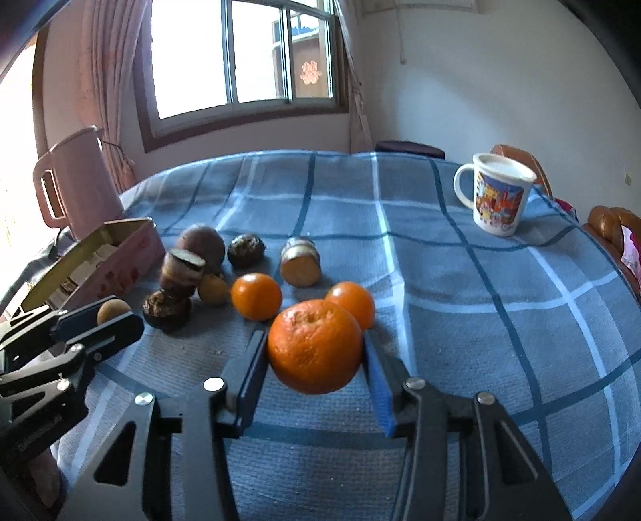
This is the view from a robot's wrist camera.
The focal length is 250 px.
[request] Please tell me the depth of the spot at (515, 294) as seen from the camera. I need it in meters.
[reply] About 0.180 m.
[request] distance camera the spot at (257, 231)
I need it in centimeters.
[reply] About 29.0 cm.
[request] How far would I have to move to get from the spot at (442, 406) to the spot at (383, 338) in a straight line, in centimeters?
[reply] About 9.8 cm.
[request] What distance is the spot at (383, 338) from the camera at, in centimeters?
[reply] About 15.9 cm.
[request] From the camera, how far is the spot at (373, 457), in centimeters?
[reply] About 9.8 cm.
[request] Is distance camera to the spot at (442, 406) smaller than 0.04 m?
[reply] No.
